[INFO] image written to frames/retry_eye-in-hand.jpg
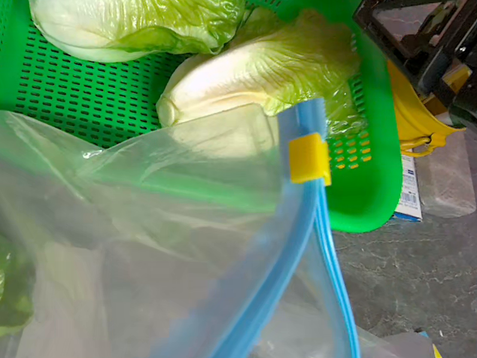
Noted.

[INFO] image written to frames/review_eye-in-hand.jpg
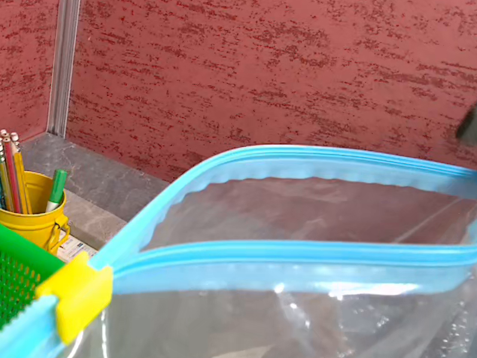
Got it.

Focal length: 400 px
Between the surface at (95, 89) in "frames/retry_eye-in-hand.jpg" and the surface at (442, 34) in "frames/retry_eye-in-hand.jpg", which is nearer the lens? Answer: surface at (442, 34) in "frames/retry_eye-in-hand.jpg"
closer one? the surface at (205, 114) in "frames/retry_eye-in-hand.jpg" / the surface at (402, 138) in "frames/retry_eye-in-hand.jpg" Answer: surface at (205, 114) in "frames/retry_eye-in-hand.jpg"
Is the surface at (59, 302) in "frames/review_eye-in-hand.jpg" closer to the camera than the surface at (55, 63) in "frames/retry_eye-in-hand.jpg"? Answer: Yes
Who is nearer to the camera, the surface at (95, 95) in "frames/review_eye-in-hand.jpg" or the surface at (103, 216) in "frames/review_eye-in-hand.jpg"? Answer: surface at (103, 216) in "frames/review_eye-in-hand.jpg"
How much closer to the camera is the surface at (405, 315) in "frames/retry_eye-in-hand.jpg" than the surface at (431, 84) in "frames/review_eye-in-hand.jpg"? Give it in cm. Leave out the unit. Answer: 24.3
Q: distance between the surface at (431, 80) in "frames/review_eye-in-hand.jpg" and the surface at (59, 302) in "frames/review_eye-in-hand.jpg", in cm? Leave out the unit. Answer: 76.5
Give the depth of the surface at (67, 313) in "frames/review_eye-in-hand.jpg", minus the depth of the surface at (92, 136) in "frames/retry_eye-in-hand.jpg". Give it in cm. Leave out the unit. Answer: -26.9
